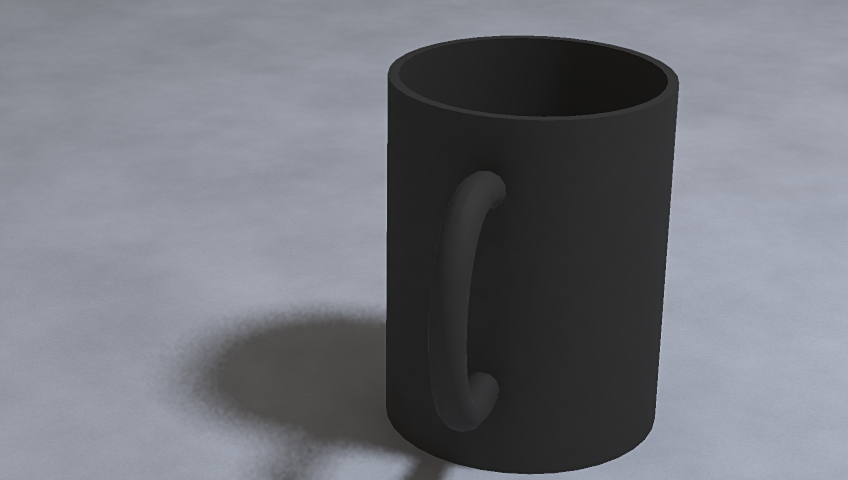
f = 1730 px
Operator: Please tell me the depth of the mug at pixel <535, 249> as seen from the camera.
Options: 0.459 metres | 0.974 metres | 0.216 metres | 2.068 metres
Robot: 0.459 metres
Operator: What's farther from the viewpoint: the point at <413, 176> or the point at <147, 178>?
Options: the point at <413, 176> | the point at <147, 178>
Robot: the point at <147, 178>
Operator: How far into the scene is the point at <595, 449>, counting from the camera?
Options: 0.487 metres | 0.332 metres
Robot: 0.487 metres
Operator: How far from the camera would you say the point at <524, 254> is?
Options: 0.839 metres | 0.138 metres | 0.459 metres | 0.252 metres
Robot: 0.459 metres
